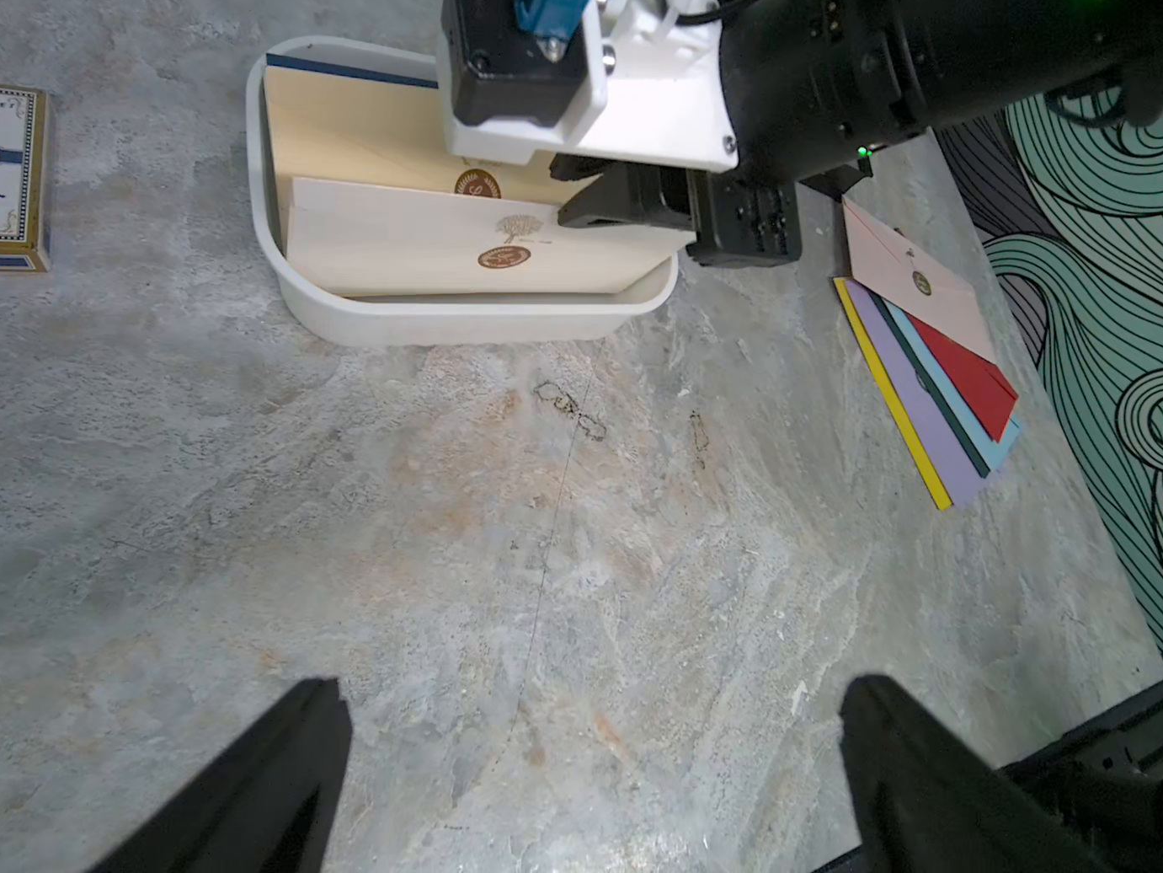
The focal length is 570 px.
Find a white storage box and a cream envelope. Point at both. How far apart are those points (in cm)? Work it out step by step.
White storage box: at (332, 316), depth ≈ 28.0 cm
Cream envelope: at (371, 238), depth ≈ 26.1 cm
Gap in the image plane ≈ 4.1 cm
Depth gap = 28.0 − 26.1 = 1.9 cm
Straight-line distance = √(gap in the image plane² + depth gap²) = √(4.1² + 1.9²) = 4.5 cm
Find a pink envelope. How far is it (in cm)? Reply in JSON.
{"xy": [893, 267], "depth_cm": 60.0}
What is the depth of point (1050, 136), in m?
0.715
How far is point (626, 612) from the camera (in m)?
0.341
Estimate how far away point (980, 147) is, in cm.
77.9
